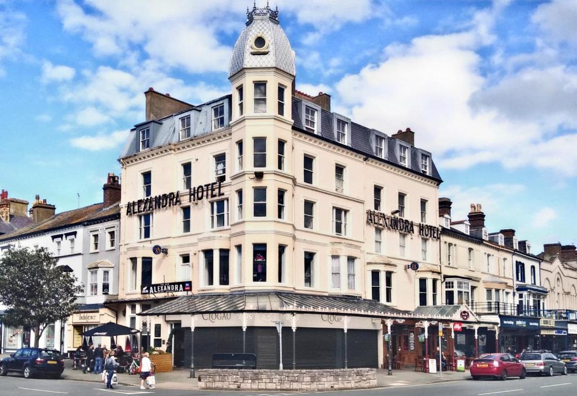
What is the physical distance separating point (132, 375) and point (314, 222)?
13.9m

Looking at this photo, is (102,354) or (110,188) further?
(110,188)

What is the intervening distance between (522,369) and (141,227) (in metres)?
25.6

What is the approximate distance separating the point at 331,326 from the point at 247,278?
585cm

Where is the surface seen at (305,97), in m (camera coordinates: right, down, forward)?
(1.20, -7.04, 48.75)

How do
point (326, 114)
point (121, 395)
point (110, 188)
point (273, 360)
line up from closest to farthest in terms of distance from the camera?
point (121, 395) → point (273, 360) → point (326, 114) → point (110, 188)

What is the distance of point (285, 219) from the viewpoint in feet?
131

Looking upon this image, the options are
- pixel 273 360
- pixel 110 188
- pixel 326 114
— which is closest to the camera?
pixel 273 360

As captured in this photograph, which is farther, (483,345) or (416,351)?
(483,345)

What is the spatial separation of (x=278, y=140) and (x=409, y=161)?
1566 centimetres

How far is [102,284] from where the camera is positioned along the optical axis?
48.9 metres

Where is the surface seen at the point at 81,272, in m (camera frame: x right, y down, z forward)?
(-15.27, 5.53, 51.53)

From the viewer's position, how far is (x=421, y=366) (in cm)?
4384

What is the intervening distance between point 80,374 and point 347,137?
73.0 ft

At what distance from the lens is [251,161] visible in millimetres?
39750

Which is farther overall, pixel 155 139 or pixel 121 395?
pixel 155 139

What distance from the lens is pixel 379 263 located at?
1833 inches

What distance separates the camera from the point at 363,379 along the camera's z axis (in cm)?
3216

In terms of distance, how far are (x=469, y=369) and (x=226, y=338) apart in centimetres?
1883

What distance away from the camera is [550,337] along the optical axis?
68.2 m

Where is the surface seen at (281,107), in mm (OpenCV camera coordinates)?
(-415, -5307, 41125)

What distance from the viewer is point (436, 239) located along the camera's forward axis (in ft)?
176

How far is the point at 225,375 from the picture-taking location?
30125mm
